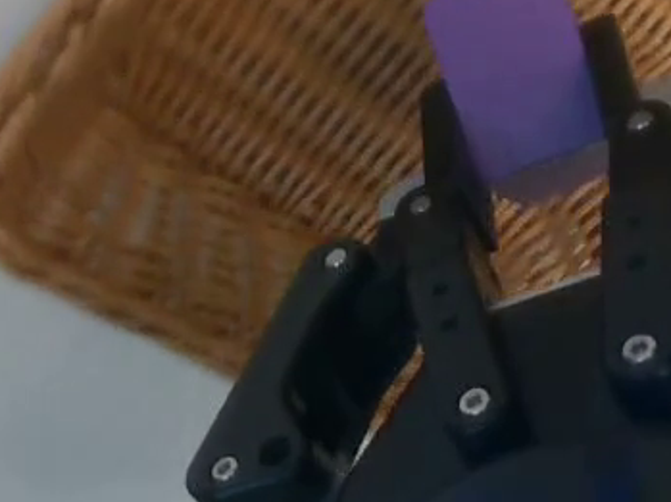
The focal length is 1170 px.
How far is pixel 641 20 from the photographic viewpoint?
0.34 meters

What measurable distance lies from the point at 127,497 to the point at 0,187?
0.694 feet

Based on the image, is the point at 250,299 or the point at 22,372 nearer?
the point at 250,299

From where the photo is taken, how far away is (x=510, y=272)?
15.03 inches

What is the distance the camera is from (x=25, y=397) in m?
0.45

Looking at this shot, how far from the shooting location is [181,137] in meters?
0.36

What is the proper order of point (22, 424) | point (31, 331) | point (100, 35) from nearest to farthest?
point (100, 35)
point (31, 331)
point (22, 424)

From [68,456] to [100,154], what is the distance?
0.559 ft

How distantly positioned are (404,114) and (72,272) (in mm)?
109

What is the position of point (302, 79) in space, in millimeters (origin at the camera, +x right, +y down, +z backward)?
(-10, -50, -345)

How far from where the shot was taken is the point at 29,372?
0.44 metres

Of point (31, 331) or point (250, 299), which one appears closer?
point (250, 299)

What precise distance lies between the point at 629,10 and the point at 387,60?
2.82 inches

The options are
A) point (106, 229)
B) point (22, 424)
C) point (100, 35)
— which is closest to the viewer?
point (100, 35)

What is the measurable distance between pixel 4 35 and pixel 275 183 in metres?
0.09

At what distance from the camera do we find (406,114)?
1.163 ft

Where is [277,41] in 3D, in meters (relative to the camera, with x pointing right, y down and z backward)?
(-0.016, -0.060, -0.337)

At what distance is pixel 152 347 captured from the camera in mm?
431

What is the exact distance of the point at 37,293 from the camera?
0.41 m

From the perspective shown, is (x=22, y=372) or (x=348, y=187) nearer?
(x=348, y=187)

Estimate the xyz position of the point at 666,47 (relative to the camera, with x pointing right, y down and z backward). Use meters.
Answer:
(0.098, -0.060, -0.346)

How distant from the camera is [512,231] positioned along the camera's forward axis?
381 mm
